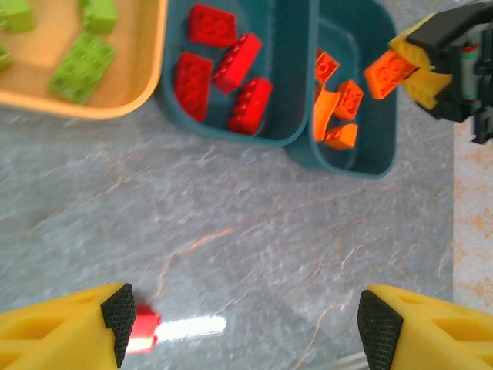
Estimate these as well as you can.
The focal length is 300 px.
Find the depth of the teal tray near (283, 23).
37.4 centimeters
Find the depth of the lime green brick near (75, 80).
26.4 centimeters
Find the depth of the orange tray near (38, 50).
25.9 centimeters
Estimate the sideways and vertical offset of the orange tray near (38, 50) from the gripper's line of sight.
left 18.1 centimeters, up 6.4 centimeters
